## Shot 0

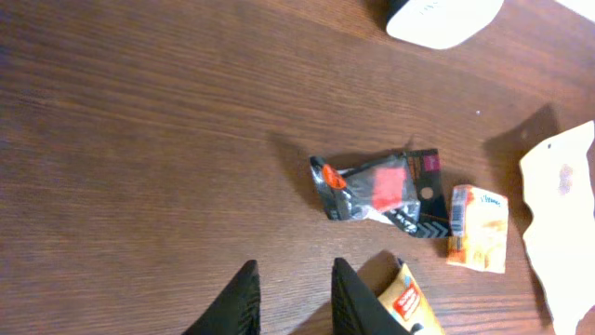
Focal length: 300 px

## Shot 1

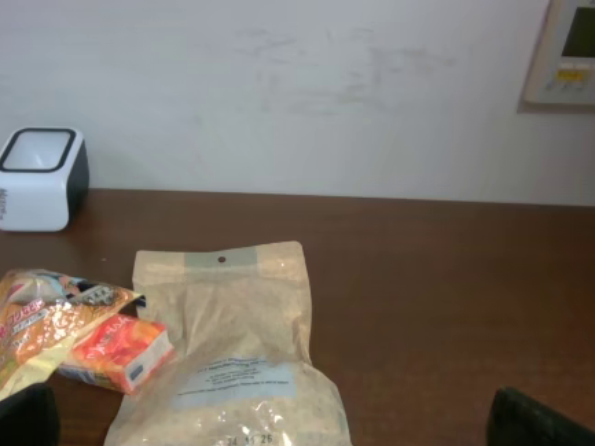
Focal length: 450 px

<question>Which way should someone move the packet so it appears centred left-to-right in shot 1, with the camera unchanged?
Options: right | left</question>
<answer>right</answer>
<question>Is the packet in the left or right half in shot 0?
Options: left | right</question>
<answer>right</answer>
